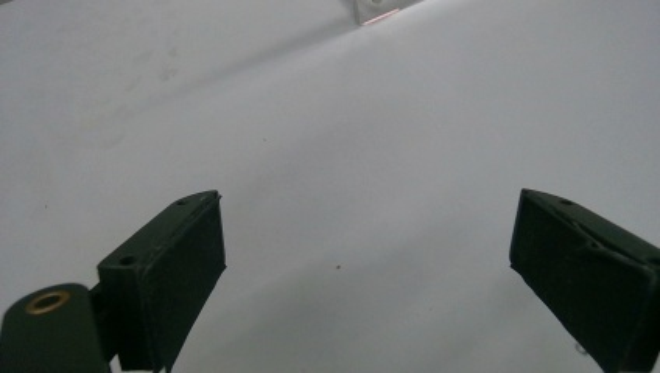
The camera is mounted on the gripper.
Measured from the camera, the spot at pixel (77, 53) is 23.5 centimeters away.
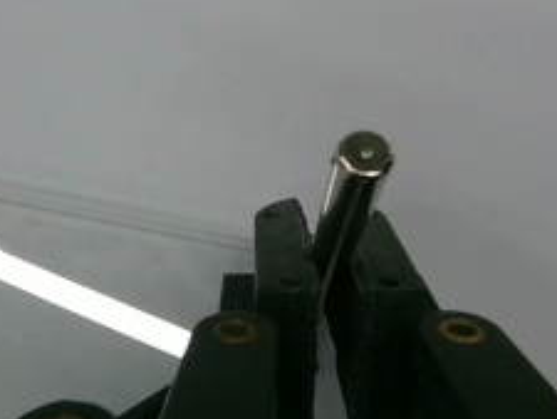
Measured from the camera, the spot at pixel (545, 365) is 11.6 centimeters away.
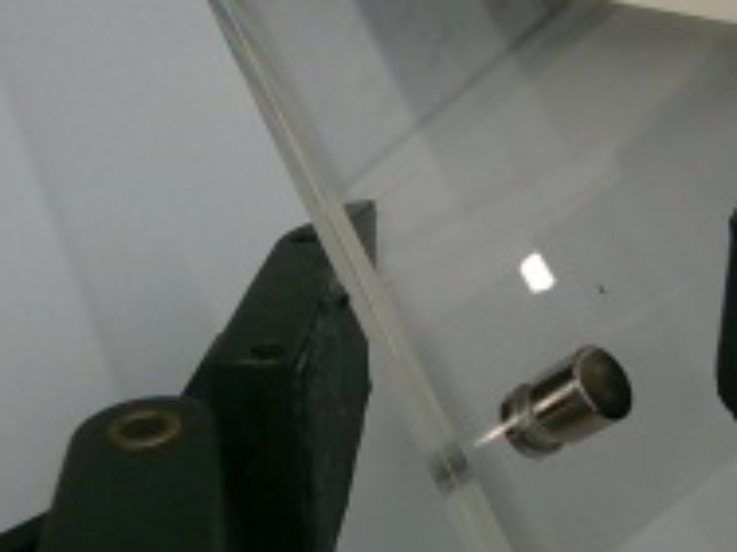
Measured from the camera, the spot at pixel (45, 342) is 13.0 centimeters away.
